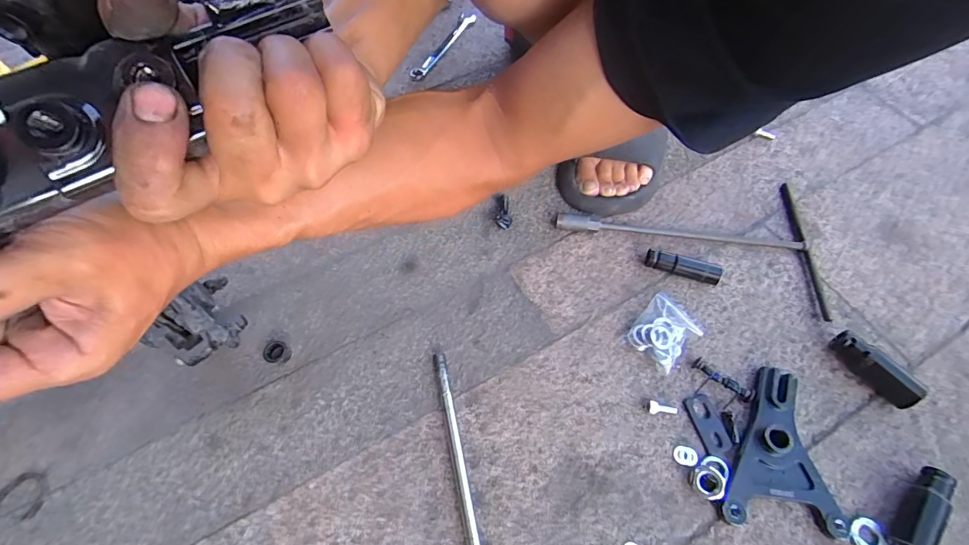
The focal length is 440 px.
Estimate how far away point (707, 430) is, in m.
0.41
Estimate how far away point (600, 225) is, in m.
0.50
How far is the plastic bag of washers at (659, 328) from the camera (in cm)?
45.5
